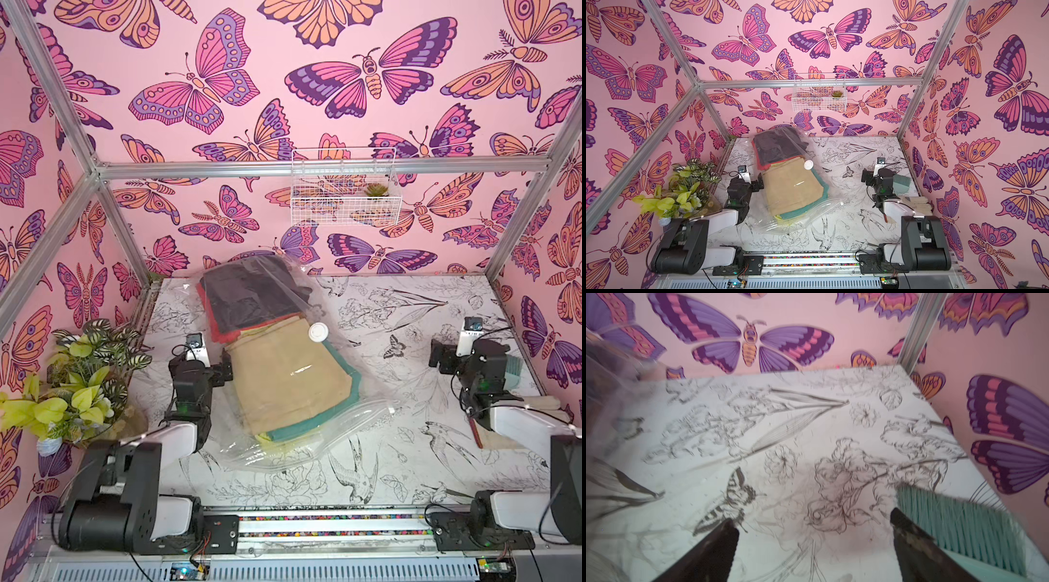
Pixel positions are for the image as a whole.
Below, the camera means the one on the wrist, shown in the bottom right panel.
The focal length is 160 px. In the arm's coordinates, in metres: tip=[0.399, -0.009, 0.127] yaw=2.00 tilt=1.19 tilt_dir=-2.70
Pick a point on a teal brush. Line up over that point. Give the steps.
Teal brush: pixel (961, 518)
Going straight down, the gripper lands at: (817, 556)
Gap right in the picture ≈ 0.176 m
Gap up in the picture ≈ 0.035 m
Picture right, in the arm's axes = (cos(yaw), sin(yaw)) = (cos(2.00), sin(2.00)) = (-0.416, 0.909)
Picture up, in the arm's axes = (-sin(yaw), cos(yaw)) = (-0.909, -0.416)
Move = gap right × picture right + gap up × picture up = 0.176 × (-0.416, 0.909) + 0.035 × (-0.909, -0.416) = (-0.105, 0.145) m
Goal = tip + move = (0.399, -0.009) + (-0.105, 0.145) = (0.294, 0.136) m
Length of the move = √((-0.105)² + 0.145²) = 0.179 m
Lined up before the move (within 0.02 m)? 0.179 ≥ 0.02, so no
